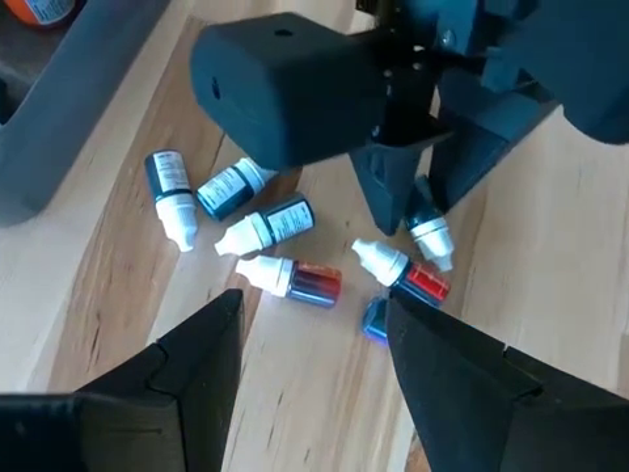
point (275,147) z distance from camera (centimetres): 11.2
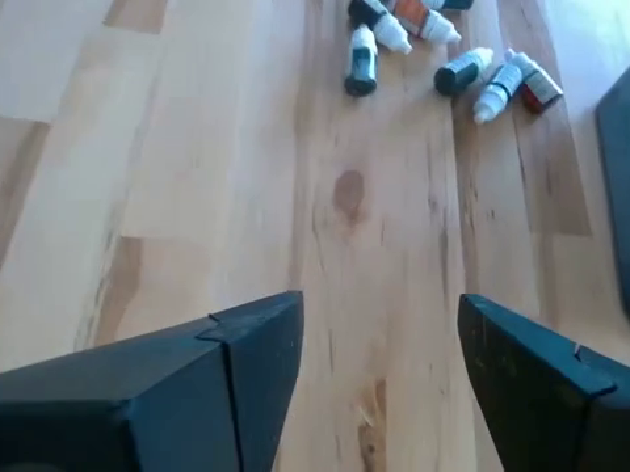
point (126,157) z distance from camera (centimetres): 22.3
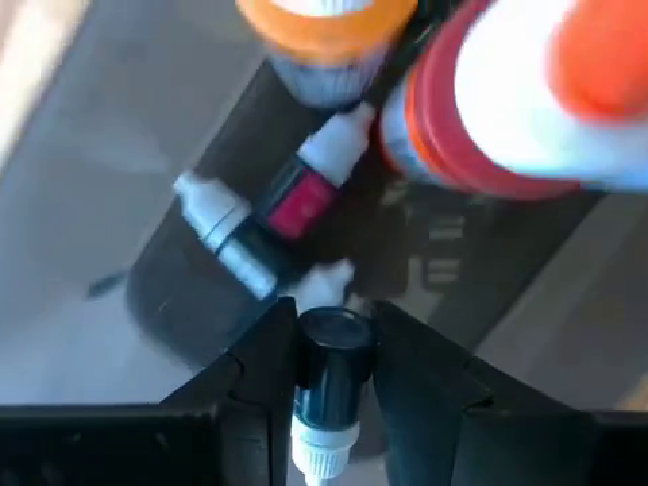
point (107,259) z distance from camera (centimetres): 15.9
